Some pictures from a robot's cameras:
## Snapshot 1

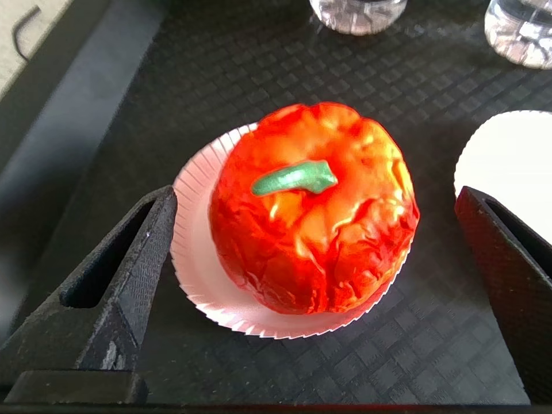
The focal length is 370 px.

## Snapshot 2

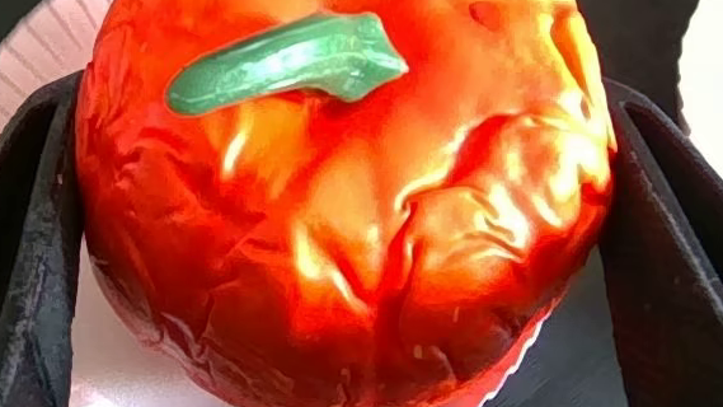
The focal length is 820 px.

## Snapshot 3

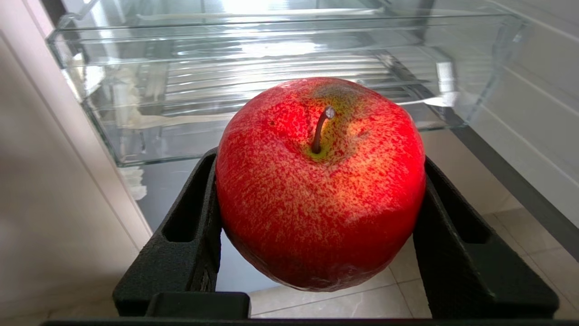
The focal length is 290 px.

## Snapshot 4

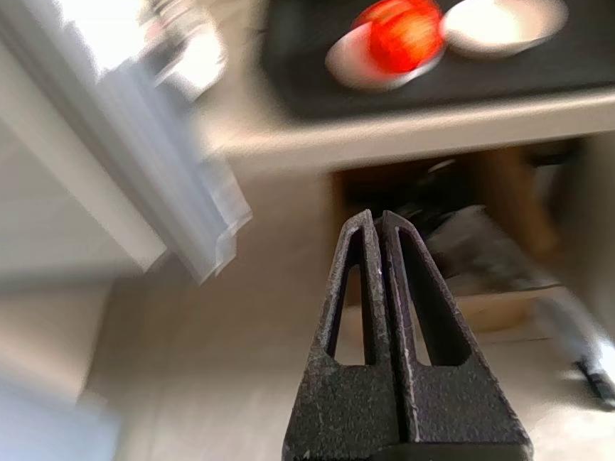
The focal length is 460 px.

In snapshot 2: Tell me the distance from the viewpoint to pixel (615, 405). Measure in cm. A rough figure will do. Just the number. 15
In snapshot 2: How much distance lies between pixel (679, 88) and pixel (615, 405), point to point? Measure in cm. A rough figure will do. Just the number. 6
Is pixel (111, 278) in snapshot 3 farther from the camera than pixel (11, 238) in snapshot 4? Yes
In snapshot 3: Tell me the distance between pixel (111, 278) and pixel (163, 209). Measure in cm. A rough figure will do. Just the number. 48
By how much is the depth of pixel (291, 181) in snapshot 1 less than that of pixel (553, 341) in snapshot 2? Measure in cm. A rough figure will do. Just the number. 4
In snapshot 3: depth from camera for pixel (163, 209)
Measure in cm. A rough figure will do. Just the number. 64
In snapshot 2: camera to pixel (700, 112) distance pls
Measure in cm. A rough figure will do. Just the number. 17
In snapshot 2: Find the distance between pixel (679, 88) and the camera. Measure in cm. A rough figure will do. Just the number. 17
